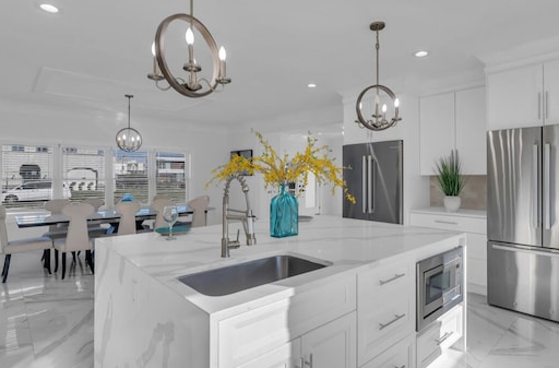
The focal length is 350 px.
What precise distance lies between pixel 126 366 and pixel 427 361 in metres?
1.65

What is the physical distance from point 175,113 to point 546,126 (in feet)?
18.4

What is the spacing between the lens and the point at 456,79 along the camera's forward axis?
4.00 m

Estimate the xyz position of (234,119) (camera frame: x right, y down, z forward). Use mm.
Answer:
(-957, -1370, 7310)

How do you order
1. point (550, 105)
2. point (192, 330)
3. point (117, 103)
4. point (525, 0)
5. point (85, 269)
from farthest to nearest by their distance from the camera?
point (117, 103)
point (85, 269)
point (550, 105)
point (525, 0)
point (192, 330)

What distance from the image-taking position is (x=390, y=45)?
10.2ft

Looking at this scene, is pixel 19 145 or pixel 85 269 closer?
pixel 85 269

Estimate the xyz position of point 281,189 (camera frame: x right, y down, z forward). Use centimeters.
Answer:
(1, 3, 217)

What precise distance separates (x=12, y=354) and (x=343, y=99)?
14.2 feet

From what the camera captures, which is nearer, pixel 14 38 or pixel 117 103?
pixel 14 38

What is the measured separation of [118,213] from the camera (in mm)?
4728

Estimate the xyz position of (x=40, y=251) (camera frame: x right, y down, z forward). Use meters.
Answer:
(-3.88, 1.10, 5.69)

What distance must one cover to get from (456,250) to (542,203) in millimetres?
1358

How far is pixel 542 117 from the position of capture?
3037 millimetres

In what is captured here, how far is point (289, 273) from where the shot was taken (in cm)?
188

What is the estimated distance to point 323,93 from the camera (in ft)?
16.3

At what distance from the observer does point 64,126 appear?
242 inches

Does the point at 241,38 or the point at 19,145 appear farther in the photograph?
the point at 19,145

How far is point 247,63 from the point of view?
369cm

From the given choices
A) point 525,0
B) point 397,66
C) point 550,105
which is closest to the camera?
point 525,0

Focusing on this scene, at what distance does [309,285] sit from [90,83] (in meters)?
5.00

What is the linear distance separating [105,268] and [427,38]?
301 cm

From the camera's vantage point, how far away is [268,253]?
180 cm
